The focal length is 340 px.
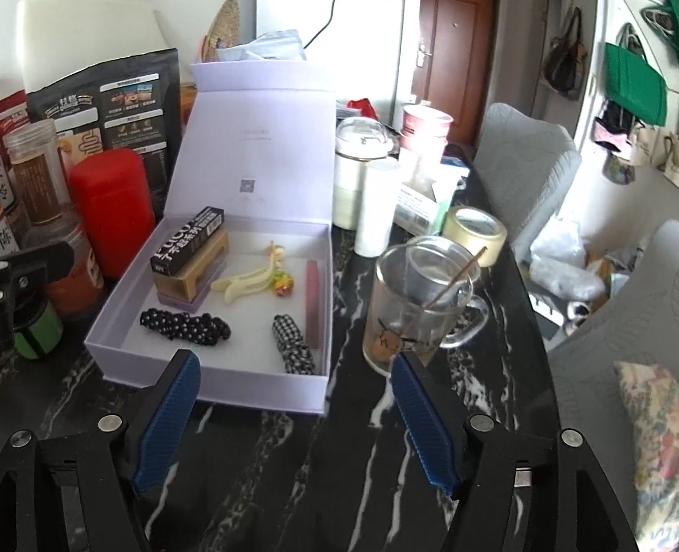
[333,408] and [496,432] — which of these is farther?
[333,408]

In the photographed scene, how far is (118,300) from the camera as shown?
0.291 m

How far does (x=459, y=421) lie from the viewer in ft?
0.272

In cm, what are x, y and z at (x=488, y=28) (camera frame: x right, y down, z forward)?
(171.8, -259.8, 263.8)

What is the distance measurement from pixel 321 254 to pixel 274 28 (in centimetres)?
84.7

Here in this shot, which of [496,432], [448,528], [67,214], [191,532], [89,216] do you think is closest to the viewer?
[496,432]

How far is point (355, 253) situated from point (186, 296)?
23.9 centimetres

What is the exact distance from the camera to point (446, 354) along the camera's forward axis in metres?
0.352

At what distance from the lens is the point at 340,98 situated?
3.121 feet

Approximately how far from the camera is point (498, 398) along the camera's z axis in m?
0.312

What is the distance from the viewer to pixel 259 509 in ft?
0.688

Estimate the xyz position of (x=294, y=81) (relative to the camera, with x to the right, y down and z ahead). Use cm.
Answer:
(-6.0, -29.1, 44.1)

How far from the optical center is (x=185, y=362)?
10.0 centimetres

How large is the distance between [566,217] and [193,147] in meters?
2.058

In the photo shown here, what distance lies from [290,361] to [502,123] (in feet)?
2.629

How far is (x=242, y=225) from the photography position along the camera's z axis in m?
0.410

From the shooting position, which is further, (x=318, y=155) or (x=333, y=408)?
(x=318, y=155)
